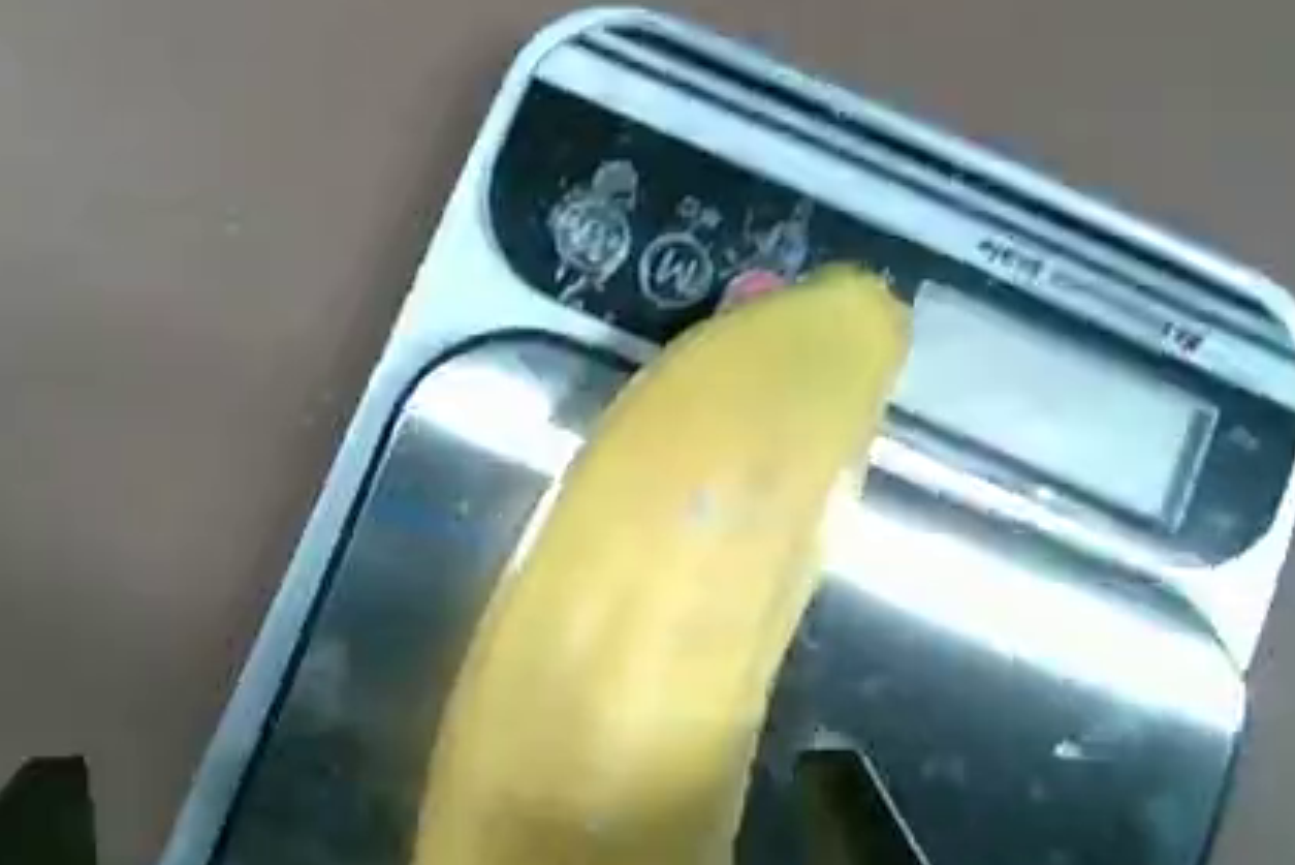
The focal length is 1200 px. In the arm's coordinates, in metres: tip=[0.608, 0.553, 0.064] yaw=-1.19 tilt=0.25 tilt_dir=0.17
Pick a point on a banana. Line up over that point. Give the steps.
Banana: at (649, 661)
Going straight down, the gripper lands at: (455, 760)
Gap right in the picture ≈ 0.024 m
Gap up in the picture ≈ 0.014 m
Picture right, in the arm's axes = (cos(yaw), sin(yaw)) = (cos(-1.19), sin(-1.19)) = (0.372, -0.928)
Picture up, in the arm's axes = (-sin(yaw), cos(yaw)) = (0.928, 0.372)
Move = gap right * picture right + gap up * picture up = 0.024 * (0.372, -0.928) + 0.014 * (0.928, 0.372) = (0.022, -0.017) m
New position = tip + move = (0.608, 0.553) + (0.022, -0.017) = (0.630, 0.536) m
Length of the move = sqrt(0.022^2 + (-0.017)^2) = 0.028 m
Lined up already (within 0.02 m)? 0.028 >= 0.02, so no
